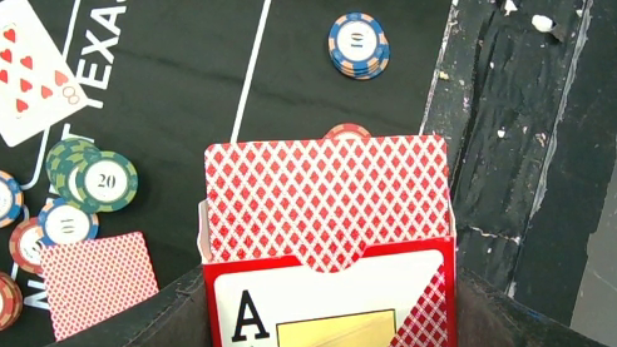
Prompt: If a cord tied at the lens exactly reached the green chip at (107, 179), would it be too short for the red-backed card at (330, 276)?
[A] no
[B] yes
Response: [A] no

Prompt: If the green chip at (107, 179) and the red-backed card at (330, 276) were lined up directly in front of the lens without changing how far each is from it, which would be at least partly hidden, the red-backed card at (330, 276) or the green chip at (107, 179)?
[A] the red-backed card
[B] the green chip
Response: [B] the green chip

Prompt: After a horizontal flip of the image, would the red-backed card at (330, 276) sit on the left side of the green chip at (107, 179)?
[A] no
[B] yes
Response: [B] yes

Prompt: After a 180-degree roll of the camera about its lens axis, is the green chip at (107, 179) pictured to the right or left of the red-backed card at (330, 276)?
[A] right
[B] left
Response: [A] right

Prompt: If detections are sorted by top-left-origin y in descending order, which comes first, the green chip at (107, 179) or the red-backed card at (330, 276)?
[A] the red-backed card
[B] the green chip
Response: [A] the red-backed card

